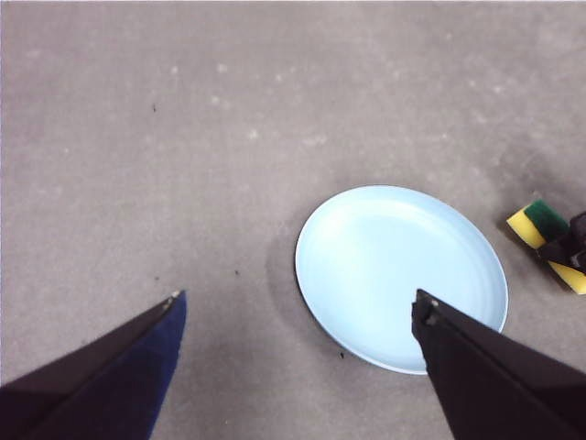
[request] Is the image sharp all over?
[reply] No, the dark gripper fingers at the bottom look blurry while the surface is clearer.
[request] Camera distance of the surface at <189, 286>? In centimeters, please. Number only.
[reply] 38.1
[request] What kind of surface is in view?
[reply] A speckled grey-brown surface
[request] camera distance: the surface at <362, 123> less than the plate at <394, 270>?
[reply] nope
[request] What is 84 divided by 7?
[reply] 84 divided by 7 is 12.
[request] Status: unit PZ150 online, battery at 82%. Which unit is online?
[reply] PZ150
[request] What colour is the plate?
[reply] The plate is pale blue.
